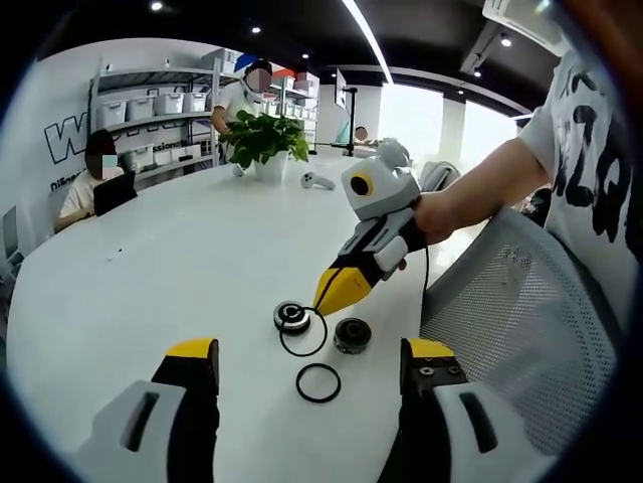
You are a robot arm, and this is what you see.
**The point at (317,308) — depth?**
Approximately 17.7cm.

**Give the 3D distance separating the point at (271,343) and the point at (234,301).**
Approximately 8.7cm.

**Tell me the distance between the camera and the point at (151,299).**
Approximately 24.3cm.

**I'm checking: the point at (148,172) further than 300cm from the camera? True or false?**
False.

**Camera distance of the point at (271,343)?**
Approximately 22.0cm.

